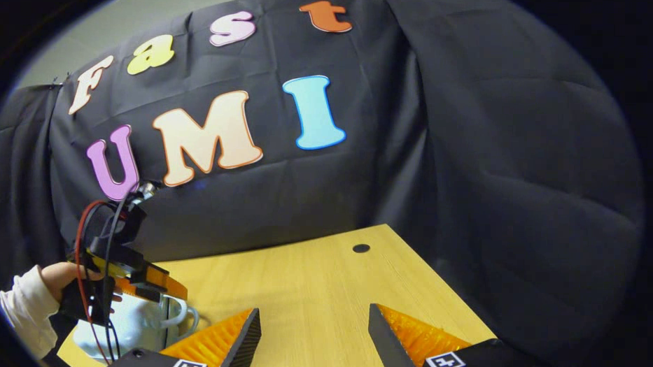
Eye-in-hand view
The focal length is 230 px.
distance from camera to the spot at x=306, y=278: 54.3 cm
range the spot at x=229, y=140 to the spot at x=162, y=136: 26.9 cm
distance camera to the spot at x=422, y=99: 79.7 cm
